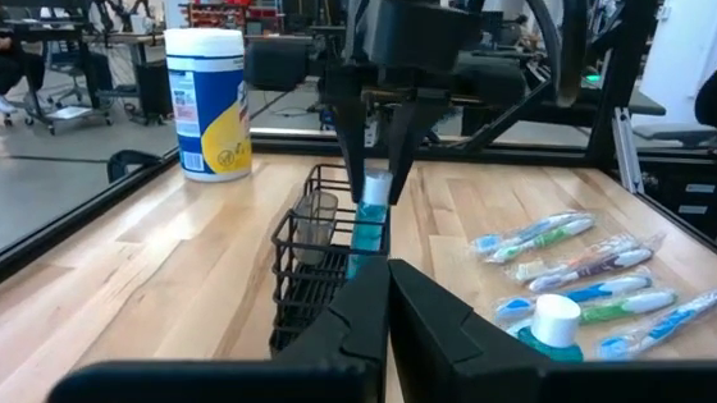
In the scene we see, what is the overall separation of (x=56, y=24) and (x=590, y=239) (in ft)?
14.479

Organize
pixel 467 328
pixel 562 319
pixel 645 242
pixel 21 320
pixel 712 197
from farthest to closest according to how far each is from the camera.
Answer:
1. pixel 712 197
2. pixel 645 242
3. pixel 21 320
4. pixel 562 319
5. pixel 467 328

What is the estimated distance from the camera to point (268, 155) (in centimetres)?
75.4

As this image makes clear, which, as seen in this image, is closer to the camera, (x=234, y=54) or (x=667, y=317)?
(x=667, y=317)

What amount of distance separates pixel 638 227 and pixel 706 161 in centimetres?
34.6

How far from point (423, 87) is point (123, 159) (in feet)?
1.818

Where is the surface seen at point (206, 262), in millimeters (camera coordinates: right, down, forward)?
(-158, 64, 427)

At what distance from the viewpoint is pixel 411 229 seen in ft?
1.680

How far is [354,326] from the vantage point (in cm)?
6.8

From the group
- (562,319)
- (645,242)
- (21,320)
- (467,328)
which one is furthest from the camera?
(645,242)

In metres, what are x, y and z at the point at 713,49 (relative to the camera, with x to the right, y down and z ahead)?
(2.455, -1.054, 2.896)

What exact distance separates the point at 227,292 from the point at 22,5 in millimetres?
4370

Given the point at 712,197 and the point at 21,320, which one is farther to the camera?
the point at 712,197

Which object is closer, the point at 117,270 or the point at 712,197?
the point at 117,270

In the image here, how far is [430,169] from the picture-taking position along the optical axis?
717 millimetres

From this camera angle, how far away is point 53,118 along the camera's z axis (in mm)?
3507

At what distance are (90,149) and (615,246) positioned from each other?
148.57 inches

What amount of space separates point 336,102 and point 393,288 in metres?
0.203

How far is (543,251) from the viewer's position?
1.563 ft

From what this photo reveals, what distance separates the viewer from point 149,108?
366.5 cm

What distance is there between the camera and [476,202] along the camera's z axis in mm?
593

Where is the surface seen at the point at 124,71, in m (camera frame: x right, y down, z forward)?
(-2.258, -1.262, 3.929)

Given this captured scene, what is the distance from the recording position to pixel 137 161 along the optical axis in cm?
65.1
